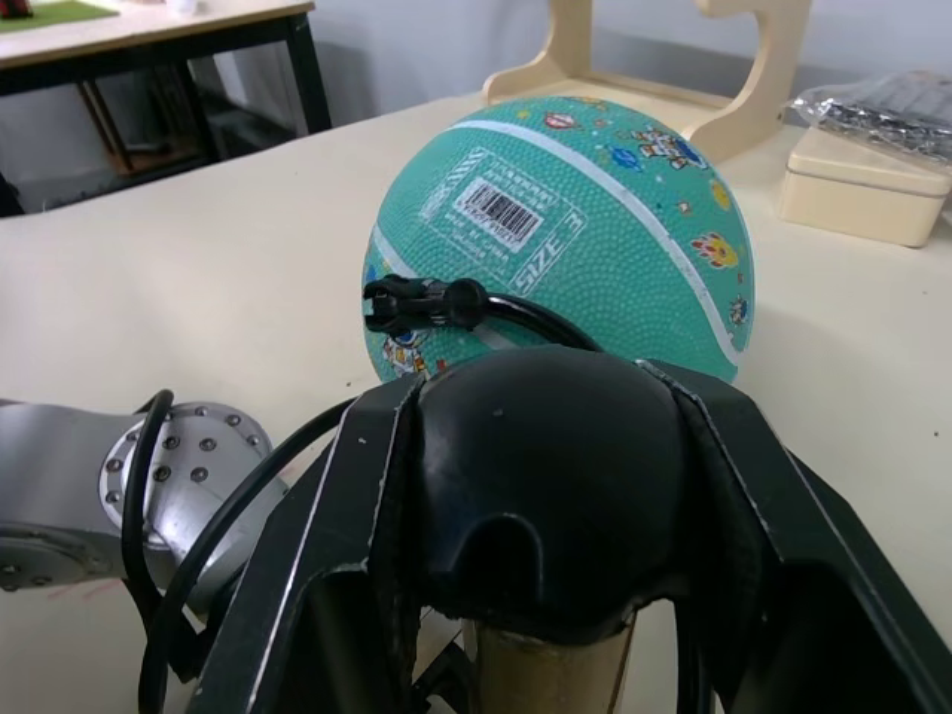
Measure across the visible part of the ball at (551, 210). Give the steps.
Actual span: about 15.8 cm
Edge pixels: (405, 169), (752, 268)
Apparent span = sqrt((752 - 405)^2 + (268 - 169)^2) = 361 px
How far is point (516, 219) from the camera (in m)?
0.21
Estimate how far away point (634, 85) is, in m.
0.75
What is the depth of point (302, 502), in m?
0.06
